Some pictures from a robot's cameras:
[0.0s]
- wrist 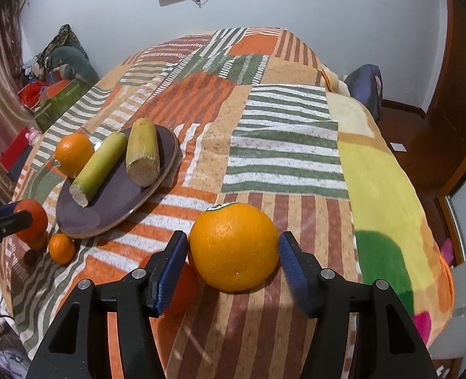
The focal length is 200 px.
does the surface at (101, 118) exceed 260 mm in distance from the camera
Yes.
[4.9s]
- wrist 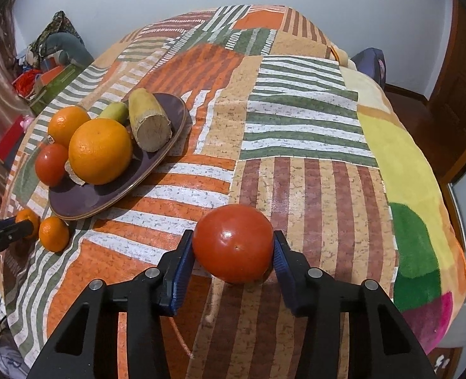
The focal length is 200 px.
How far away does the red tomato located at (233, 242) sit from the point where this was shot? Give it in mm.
87
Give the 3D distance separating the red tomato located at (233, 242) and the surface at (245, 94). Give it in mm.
164
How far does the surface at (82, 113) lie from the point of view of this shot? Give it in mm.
170
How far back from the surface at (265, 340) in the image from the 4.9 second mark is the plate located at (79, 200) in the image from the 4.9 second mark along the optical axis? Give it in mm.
66
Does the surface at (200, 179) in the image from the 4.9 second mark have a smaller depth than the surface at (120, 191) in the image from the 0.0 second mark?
Yes.
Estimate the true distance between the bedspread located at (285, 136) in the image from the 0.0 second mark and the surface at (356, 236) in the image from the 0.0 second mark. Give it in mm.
131
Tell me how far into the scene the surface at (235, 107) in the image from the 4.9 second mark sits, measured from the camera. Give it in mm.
186
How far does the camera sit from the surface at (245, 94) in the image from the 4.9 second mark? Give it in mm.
191
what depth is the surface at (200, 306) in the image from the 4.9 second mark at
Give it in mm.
100
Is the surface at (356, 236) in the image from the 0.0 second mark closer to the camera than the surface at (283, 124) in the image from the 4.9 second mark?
Yes.
